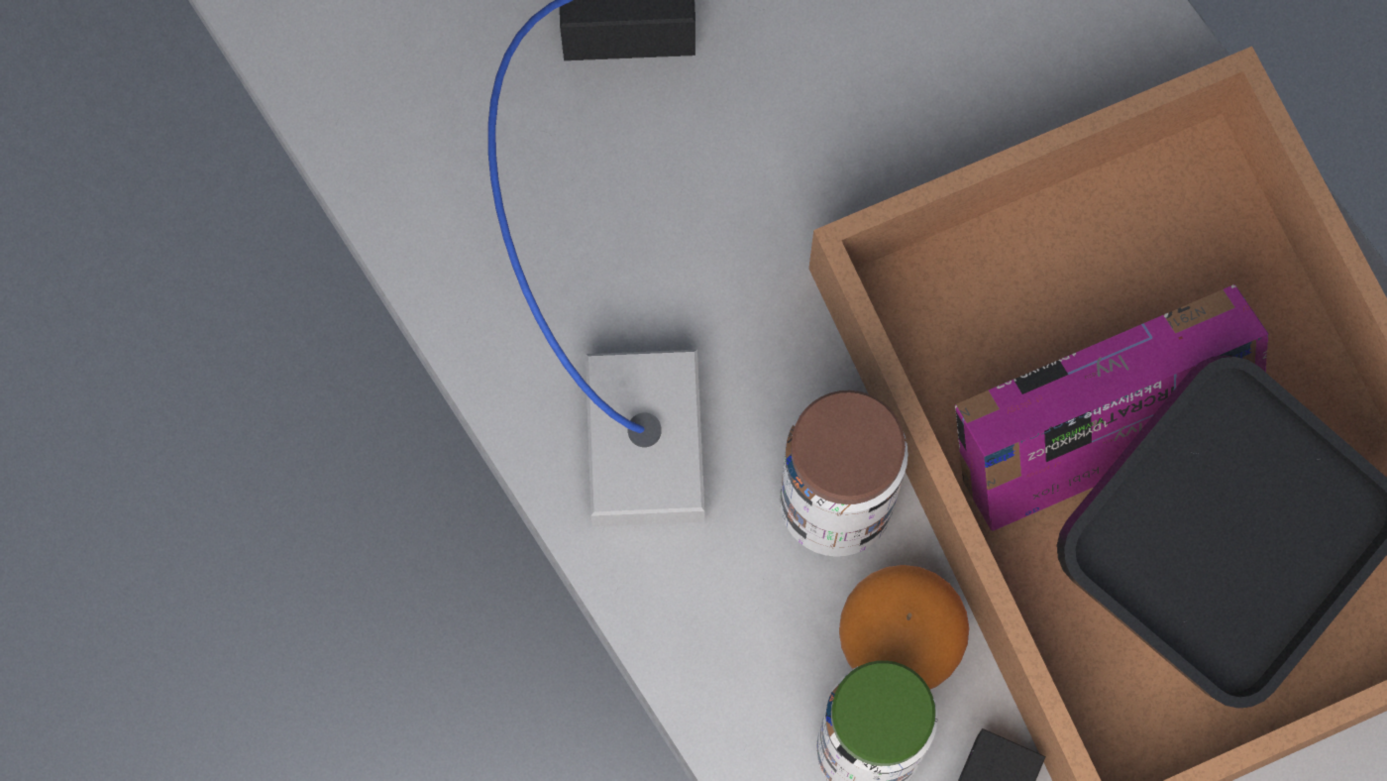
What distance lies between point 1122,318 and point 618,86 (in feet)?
1.173

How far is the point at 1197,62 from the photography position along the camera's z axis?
179.5cm

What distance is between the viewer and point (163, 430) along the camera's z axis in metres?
2.495

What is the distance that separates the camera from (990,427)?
5.354 feet

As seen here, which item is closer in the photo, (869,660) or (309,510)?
(869,660)

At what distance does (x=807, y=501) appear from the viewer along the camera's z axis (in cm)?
159.4

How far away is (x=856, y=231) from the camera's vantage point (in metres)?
1.684

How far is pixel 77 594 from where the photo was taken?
8.051 ft

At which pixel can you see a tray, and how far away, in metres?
(1229, 531), 1.626 metres

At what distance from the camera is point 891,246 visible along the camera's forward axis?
1741 mm

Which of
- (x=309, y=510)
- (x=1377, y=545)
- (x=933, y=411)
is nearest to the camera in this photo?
(x=1377, y=545)

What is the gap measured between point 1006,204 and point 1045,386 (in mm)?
169

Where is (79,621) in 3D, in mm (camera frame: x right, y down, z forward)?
(-545, 205, 2447)

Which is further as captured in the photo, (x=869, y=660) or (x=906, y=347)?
(x=906, y=347)

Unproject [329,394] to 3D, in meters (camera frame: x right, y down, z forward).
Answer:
(-0.331, 0.004, 2.504)

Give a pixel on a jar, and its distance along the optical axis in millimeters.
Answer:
[842, 473], 1571 millimeters

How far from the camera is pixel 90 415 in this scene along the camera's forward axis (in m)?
2.499

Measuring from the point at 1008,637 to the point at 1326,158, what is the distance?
3.584 ft

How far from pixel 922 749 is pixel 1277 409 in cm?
29.9
